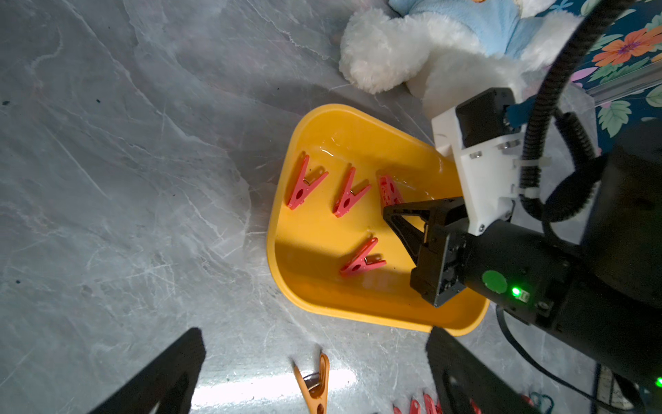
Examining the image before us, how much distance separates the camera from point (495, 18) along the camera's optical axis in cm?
25.5

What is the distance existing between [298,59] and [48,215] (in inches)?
10.30

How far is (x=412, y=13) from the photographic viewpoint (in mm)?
275

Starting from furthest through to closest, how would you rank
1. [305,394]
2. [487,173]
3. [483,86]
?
[305,394] → [483,86] → [487,173]

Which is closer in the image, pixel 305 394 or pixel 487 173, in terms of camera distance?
pixel 487 173

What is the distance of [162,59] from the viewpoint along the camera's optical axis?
0.215 metres

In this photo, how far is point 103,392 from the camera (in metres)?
0.175

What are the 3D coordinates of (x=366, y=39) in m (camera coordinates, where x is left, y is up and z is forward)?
(-0.044, 0.151, 0.222)

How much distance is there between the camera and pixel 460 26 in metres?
0.253

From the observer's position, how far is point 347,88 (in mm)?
286

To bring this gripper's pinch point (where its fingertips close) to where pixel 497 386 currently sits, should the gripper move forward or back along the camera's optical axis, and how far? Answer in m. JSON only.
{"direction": "back", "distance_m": 0.025}

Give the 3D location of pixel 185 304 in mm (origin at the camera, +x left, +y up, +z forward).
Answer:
(117, -78, 201)

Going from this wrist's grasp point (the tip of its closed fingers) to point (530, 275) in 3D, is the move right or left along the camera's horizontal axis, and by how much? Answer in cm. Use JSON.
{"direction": "right", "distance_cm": 12.4}

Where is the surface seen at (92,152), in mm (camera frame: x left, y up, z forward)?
(187, 43, 189)

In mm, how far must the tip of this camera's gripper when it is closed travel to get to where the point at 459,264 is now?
128

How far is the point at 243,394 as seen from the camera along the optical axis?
20.9cm

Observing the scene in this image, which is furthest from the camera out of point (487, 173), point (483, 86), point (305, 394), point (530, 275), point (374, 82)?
point (374, 82)

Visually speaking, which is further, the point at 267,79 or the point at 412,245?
the point at 267,79

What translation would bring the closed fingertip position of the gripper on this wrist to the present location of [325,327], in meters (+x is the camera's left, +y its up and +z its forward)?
(-0.005, -0.067, 0.147)

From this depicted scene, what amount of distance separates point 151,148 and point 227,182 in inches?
2.67

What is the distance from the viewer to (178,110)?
216 mm

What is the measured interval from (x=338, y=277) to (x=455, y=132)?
6.56 inches

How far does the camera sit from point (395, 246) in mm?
277

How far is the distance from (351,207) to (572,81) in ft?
2.158

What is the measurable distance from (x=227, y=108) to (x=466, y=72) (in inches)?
8.70

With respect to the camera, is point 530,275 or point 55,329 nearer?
point 530,275

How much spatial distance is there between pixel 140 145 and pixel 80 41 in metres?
0.093
